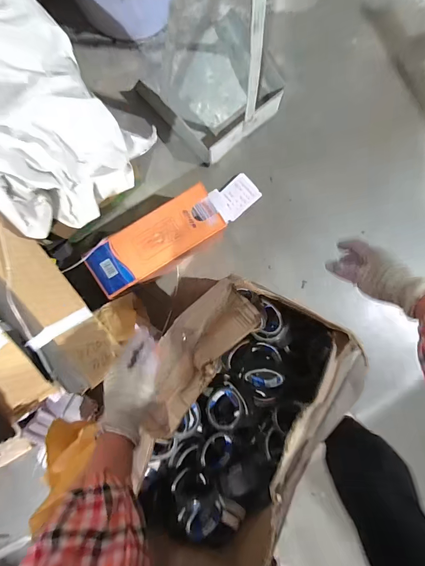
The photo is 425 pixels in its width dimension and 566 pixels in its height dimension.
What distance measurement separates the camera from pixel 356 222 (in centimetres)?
96.5

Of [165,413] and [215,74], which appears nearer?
[165,413]

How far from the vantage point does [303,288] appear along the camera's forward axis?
891mm

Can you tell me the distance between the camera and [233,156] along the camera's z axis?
2.924ft

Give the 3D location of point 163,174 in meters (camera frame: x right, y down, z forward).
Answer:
(-0.130, -0.285, 0.887)

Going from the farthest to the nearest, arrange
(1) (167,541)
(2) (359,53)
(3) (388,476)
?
(2) (359,53), (1) (167,541), (3) (388,476)

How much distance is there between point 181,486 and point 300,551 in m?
0.463

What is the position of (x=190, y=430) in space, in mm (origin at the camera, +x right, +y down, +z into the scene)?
(-46, 321, 658)

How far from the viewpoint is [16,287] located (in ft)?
1.747

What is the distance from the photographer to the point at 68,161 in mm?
546

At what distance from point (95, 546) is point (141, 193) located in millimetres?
773

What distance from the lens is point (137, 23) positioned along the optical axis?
816 millimetres

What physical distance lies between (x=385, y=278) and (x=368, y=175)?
0.674 meters

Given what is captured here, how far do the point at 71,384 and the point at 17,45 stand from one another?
58.2cm

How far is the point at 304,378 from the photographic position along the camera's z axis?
0.663 metres

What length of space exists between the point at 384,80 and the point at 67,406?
3.808 ft

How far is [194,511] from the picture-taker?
0.587m

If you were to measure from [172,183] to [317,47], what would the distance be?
1.693 feet

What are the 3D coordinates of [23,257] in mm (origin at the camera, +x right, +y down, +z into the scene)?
(-318, -39, 553)

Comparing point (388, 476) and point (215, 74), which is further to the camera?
point (215, 74)

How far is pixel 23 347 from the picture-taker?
58.1 cm

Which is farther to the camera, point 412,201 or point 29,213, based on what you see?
point 412,201

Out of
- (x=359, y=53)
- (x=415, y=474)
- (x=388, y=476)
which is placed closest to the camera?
(x=388, y=476)
